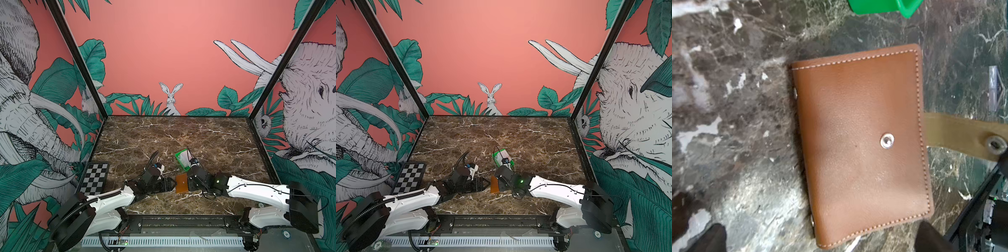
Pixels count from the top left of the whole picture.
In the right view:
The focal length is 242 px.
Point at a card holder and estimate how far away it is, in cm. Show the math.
Pixel: (861, 143)
Opposite edges: (855, 52), (878, 229)
Size in the image = √((878 - 855)² + (229 - 52)²) = 178 px
Actual size ≈ 10.1 cm
Depth = focal length × actual size / size in the image = 242 × 10.1 / 178 = 13.7 cm
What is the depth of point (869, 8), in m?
0.158
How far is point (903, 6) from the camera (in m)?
0.141
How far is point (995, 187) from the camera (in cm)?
39.8
